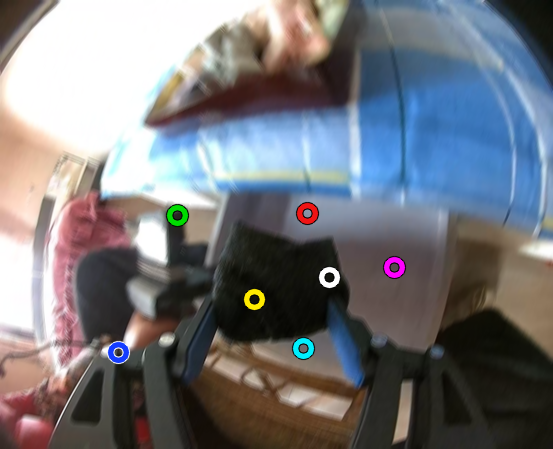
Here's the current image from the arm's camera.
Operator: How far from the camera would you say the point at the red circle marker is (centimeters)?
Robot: About 42.2cm from the camera.
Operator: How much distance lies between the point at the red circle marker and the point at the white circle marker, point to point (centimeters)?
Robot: About 32.1cm.
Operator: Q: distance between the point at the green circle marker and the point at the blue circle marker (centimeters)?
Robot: That's roughly 20.7cm.
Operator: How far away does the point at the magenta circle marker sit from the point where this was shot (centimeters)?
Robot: 32.5cm, roughly.
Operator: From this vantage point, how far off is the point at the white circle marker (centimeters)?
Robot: Looks like 11.1cm.
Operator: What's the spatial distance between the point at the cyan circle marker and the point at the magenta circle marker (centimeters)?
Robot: ~22.4cm
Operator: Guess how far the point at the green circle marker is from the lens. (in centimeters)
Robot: It's 24.3cm away.
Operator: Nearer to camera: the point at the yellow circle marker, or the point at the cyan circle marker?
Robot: The nearer one is the point at the yellow circle marker.
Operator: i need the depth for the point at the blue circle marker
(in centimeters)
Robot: Looks like 5.8cm.
